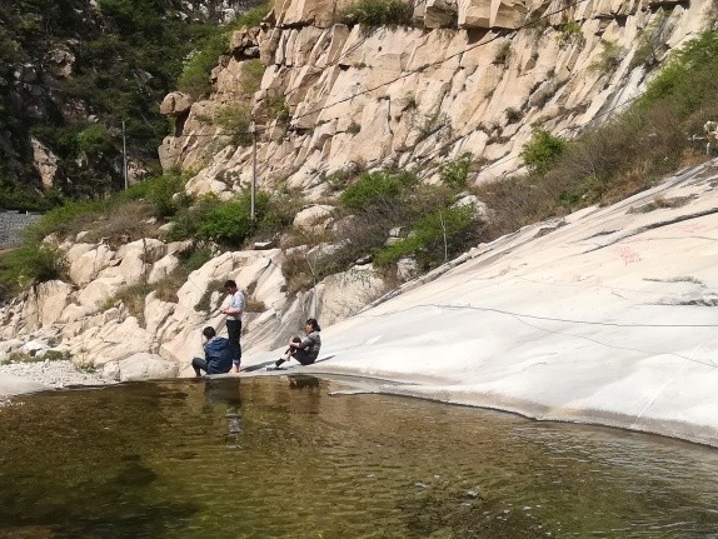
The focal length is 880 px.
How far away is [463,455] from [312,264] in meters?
13.6

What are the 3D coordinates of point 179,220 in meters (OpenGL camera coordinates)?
(-5.94, 1.64, -29.29)

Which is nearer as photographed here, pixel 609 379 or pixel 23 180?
pixel 609 379

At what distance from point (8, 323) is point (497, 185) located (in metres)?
19.4

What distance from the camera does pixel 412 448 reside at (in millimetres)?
8410

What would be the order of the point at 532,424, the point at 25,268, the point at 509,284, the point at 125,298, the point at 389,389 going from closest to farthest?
1. the point at 532,424
2. the point at 389,389
3. the point at 509,284
4. the point at 125,298
5. the point at 25,268

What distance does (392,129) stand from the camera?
2959 centimetres

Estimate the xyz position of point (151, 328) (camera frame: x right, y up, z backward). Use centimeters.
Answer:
(-543, -153, -2340)

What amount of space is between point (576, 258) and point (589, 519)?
7422 mm

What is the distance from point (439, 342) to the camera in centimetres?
1222

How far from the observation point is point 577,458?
24.7 feet

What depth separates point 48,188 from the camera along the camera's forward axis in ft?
180

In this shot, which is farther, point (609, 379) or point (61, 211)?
point (61, 211)

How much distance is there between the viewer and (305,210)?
25.6 meters

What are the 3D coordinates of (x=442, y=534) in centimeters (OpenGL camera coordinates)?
(58, -182, -610)

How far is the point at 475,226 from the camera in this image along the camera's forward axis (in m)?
19.6

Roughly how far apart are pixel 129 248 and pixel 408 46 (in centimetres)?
1198

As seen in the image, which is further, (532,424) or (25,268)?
(25,268)

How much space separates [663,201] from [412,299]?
4.86 meters

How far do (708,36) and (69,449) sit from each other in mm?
16448

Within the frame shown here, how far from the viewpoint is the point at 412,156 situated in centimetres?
2762

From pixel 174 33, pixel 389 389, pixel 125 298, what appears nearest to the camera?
pixel 389 389

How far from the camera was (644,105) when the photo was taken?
18.7 meters
